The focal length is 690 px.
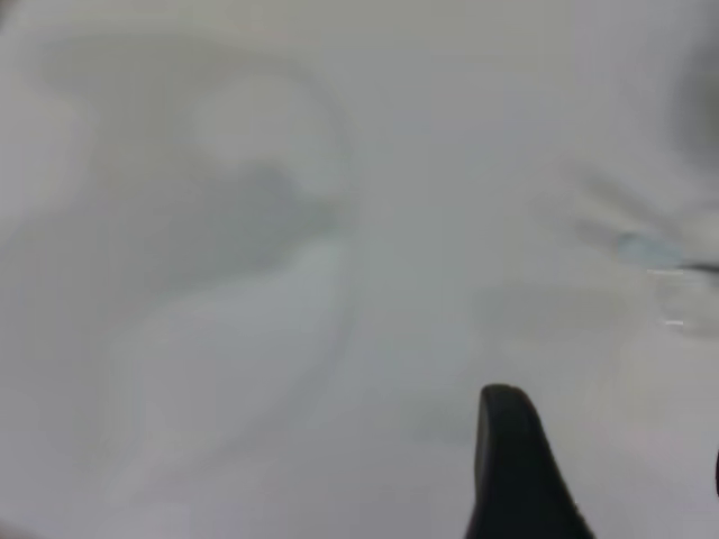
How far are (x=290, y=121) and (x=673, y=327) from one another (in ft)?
0.93

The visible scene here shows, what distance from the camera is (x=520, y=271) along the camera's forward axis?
42.4 centimetres

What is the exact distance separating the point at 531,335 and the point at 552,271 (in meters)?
0.04

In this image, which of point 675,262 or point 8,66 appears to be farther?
point 675,262

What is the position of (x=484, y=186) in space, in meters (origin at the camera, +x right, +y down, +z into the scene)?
(0.070, -0.054, 0.411)

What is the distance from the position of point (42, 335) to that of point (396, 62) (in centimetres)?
23.9

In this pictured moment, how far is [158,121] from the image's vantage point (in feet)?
1.18

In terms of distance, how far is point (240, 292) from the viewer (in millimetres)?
379

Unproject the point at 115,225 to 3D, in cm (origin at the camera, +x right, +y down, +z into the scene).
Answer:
(-13.1, -2.7, 35.9)

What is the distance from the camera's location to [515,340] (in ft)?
1.40

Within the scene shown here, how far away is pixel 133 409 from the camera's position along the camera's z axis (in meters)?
0.37

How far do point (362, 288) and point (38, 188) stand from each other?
17.7 cm

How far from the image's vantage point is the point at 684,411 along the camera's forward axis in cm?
46.8

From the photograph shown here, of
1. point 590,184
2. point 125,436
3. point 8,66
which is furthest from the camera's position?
point 590,184

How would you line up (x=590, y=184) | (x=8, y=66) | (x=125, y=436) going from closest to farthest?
(x=8, y=66)
(x=125, y=436)
(x=590, y=184)

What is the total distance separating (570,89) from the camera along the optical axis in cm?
41.8

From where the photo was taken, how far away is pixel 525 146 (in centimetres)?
41.5

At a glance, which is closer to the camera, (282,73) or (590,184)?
(282,73)

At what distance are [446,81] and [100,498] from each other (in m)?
0.30

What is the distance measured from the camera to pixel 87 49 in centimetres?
34.8

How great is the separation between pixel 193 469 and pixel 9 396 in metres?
0.10

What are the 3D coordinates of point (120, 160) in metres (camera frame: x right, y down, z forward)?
(-0.127, -0.061, 0.357)
